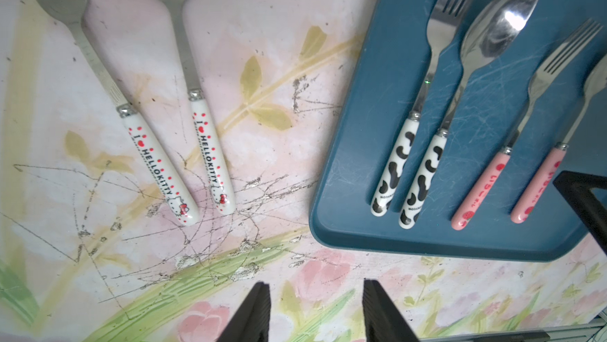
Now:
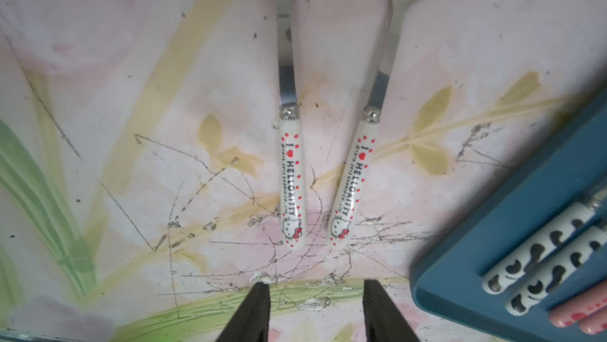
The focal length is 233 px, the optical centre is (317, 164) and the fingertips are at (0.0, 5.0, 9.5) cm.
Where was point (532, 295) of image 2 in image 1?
[411, 206]
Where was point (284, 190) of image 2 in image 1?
[153, 175]
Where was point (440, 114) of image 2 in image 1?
[259, 79]
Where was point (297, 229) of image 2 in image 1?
[181, 205]
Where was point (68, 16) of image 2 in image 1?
out of view
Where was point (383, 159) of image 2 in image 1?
[233, 129]
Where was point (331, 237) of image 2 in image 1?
[216, 205]
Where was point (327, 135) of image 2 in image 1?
[175, 121]
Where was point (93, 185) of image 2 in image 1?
out of view
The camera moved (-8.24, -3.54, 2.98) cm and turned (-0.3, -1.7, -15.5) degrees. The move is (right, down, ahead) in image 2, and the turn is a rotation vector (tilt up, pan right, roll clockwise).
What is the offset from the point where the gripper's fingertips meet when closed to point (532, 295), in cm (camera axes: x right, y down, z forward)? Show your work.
Match in image 1: (411, 206)
Lens distortion: small
Without the rotation = (411, 206) rotated by (0.3, 1.7, 15.5) degrees = (404, 230)
Shift in x = 404 - 532 = -128 px
Pixels from centre = 404 - 317 = 87 px
Depth = (focal length · move right - pixels from centre · move ahead) / shift = (233 · (-8.24) - 87 · 2.98) / (-128) = (-1919.92 - 259.26) / (-128) = -2179.18 / (-128) = 17.0 cm
Right of the camera ≈ 15.8 cm
Down from the camera ≈ 9.0 cm
From the fingertips = (right, down, depth) - fingertips = (15.8, 9.0, 17.0) - (0.0, 5.0, 9.5) = (15.8, 4.0, 7.5) cm
Is that point where the fingertips would close? no
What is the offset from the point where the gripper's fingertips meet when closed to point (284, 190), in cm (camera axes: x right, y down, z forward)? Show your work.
Match in image 1: (153, 175)
Lens distortion: small
Without the rotation = (153, 175) rotated by (0.3, 1.7, 15.5) degrees = (166, 131)
Shift in x = 166 - 284 = -118 px
Pixels from centre = 166 - 317 = -151 px
Depth = (focal length · move right - pixels from centre · move ahead) / shift = (233 · (-8.24) - (-151) · 2.98) / (-118) = (-1919.92 - (-449.98)) / (-118) = -1469.94 / (-118) = 12.5 cm
Right of the camera = (x - centre x) · depth / focal length = (284 - 317) · 12.5 / 233 = -1.8 cm
Down from the camera = (y - centre y) · depth / focal length = (190 - 164) · 12.5 / 233 = 1.4 cm
From the fingertips = (right, down, depth) - fingertips = (-1.8, 1.4, 12.5) - (0.0, 5.0, 9.5) = (-1.8, -3.6, 3.0) cm
Is that point where the fingertips would close? no
